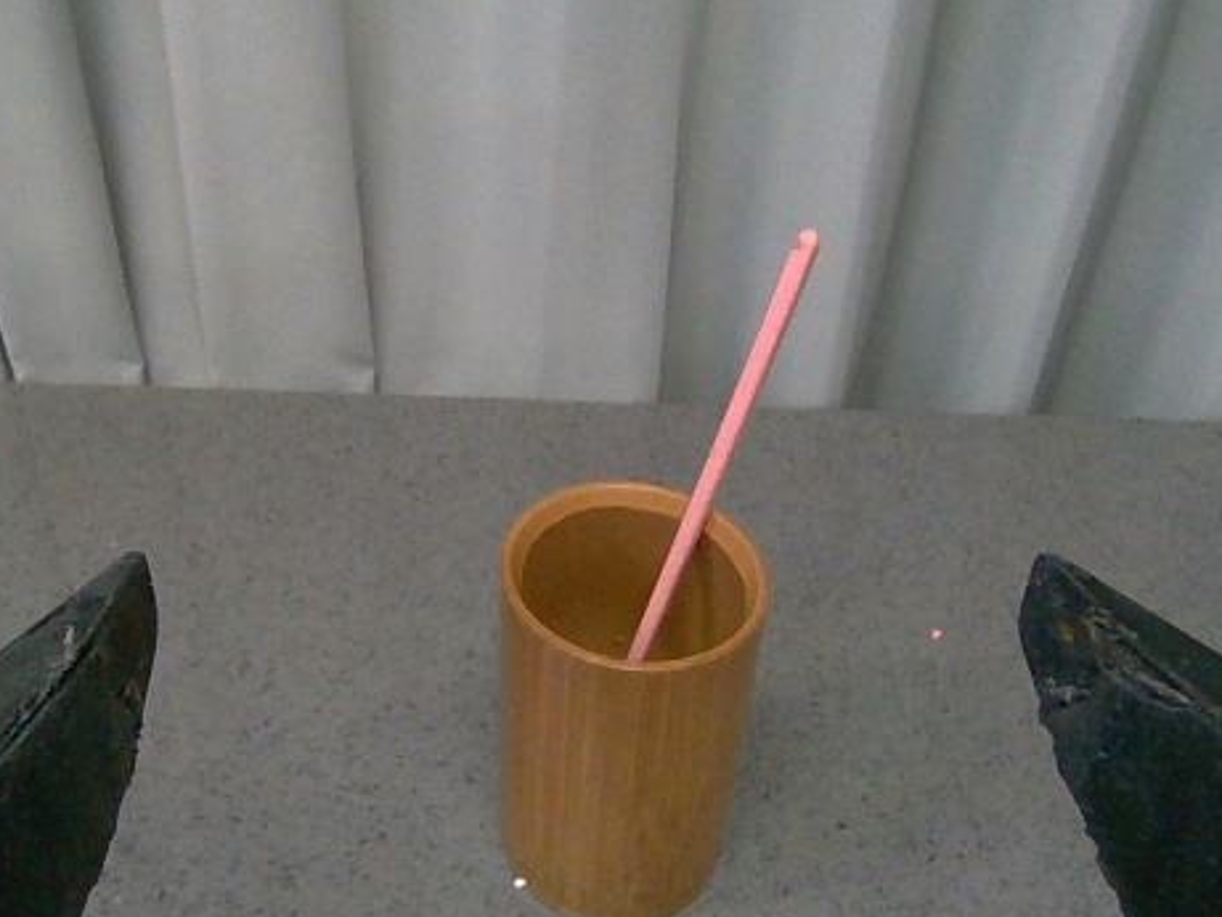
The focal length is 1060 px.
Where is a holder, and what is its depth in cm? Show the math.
Pixel: (632, 756)
Edge pixels: (504, 704), (748, 704)
Size in pixels = 748 - 504 = 244 px
True size ~ 7.4 cm
Distance = focal length * true size / size in pixels = 1060 * 7.4 / 244 = 32.1 cm
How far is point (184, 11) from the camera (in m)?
0.503
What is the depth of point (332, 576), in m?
0.503
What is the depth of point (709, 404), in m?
0.665
